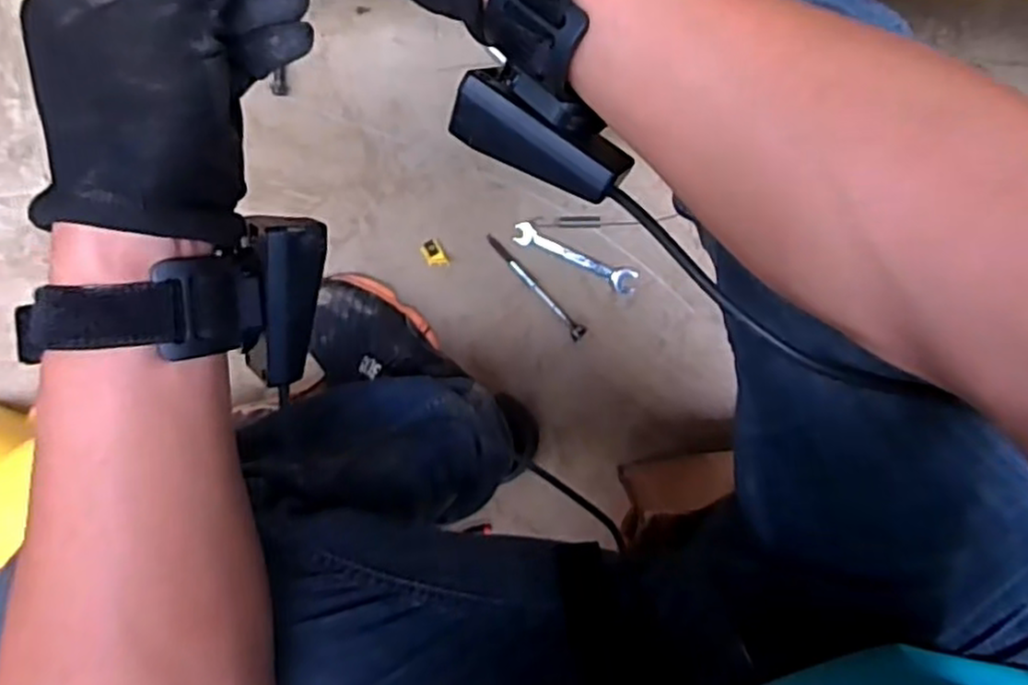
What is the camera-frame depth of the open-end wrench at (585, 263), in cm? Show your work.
Edges: (514, 231), (636, 287)
Actual size across the view ≈ 13.8 cm
Size in pixels = √((636 - 514)² + (287 - 231)²) = 134 px
Focal length ≈ 720 px
Distance from the camera = focal length × actual size / size in pixels = 720 × 13.8 / 134 = 74.1 cm
